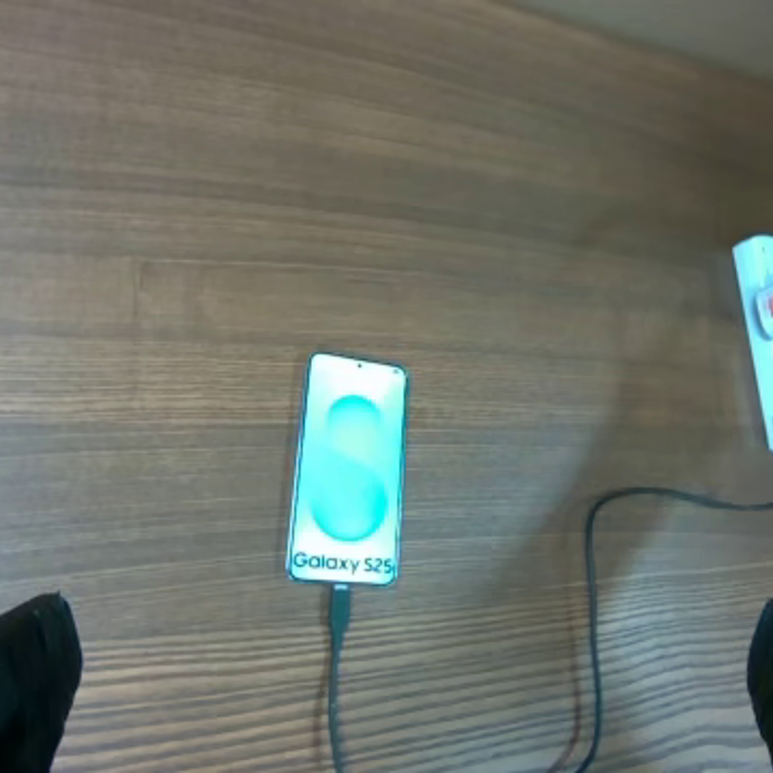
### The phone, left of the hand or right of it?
Left.

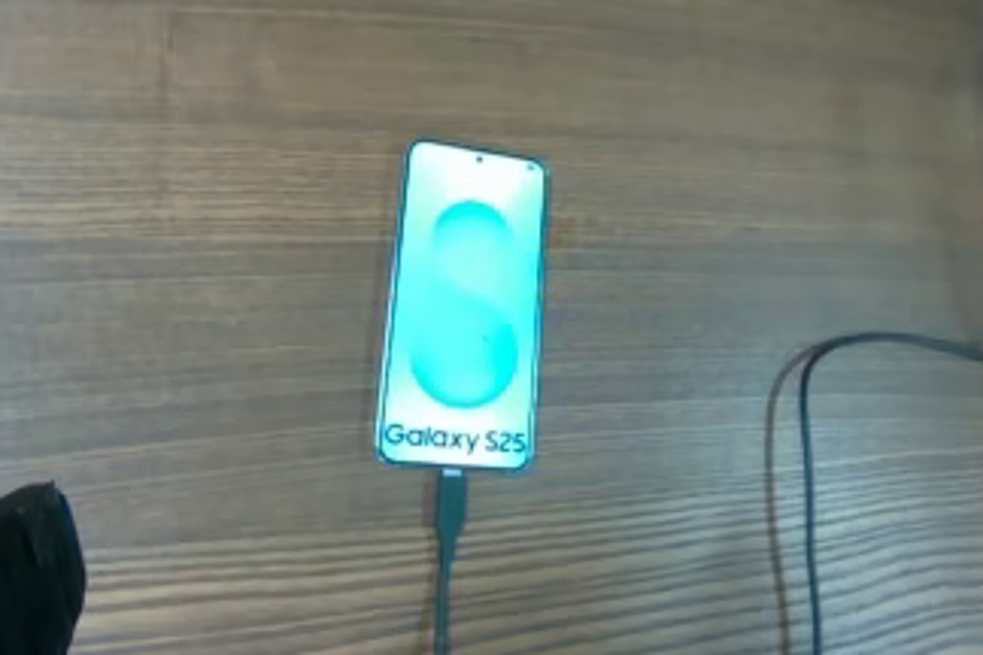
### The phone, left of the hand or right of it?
Left.

